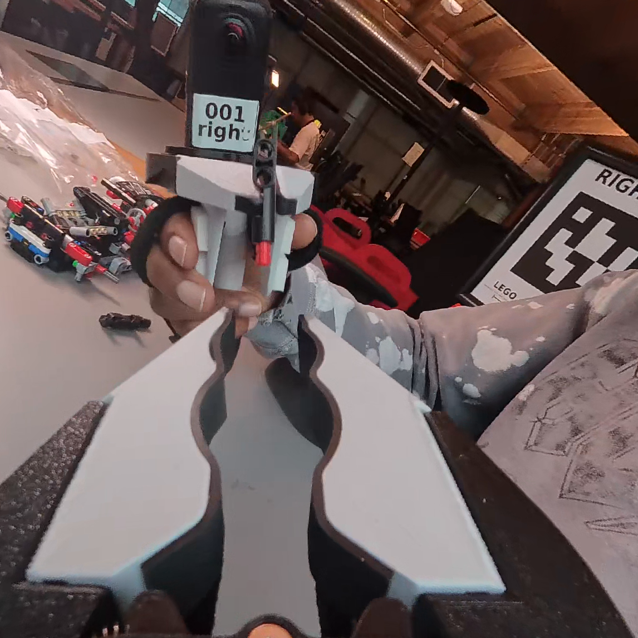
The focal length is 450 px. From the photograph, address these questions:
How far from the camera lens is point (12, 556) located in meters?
0.057

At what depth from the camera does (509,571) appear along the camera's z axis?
0.065 meters

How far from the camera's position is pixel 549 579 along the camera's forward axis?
6.4cm

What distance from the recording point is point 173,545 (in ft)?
0.202

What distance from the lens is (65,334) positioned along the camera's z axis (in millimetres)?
304

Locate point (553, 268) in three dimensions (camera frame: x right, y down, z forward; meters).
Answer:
(0.361, -0.069, 0.780)

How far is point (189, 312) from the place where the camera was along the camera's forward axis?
22.1 centimetres

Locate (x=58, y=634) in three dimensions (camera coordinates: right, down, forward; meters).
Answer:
(-0.033, 0.040, 0.049)

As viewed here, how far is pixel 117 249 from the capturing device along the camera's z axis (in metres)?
0.436

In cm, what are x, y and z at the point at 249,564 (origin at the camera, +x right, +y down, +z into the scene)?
(-4.2, 14.3, 24.0)

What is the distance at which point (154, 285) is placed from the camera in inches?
8.45

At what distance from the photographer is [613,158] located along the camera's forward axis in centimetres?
76.7
